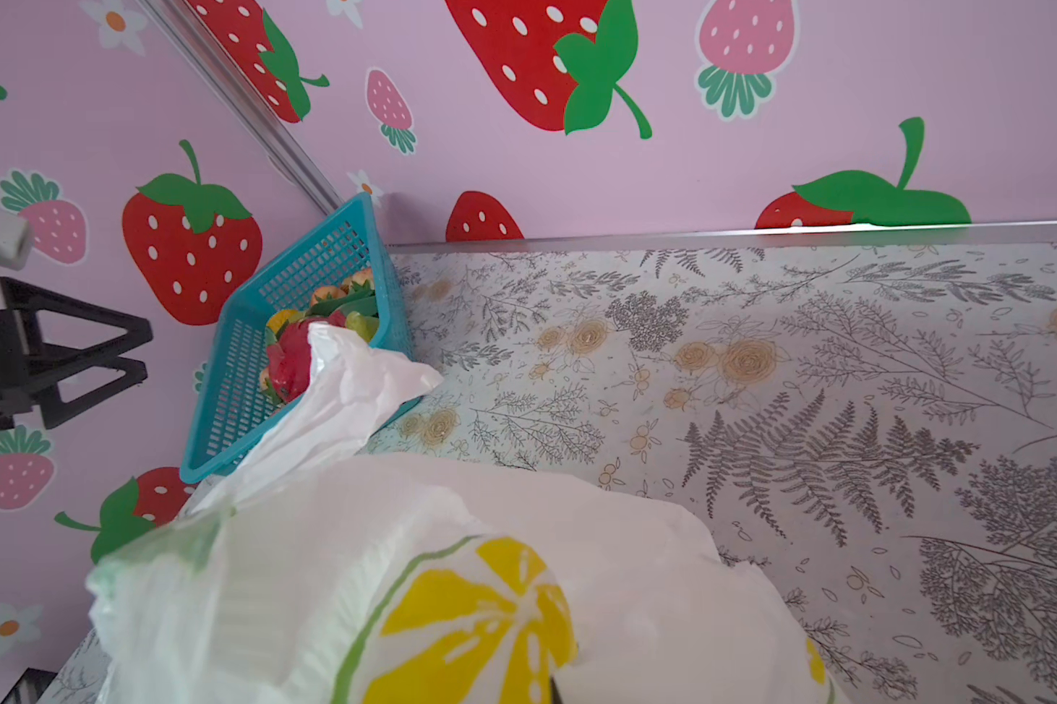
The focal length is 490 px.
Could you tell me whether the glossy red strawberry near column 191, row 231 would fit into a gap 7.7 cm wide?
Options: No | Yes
No

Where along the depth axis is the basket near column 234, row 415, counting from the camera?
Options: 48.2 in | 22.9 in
22.9 in

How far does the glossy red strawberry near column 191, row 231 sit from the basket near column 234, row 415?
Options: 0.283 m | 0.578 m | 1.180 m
0.283 m

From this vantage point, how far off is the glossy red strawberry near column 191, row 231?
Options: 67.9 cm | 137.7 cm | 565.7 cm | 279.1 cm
67.9 cm

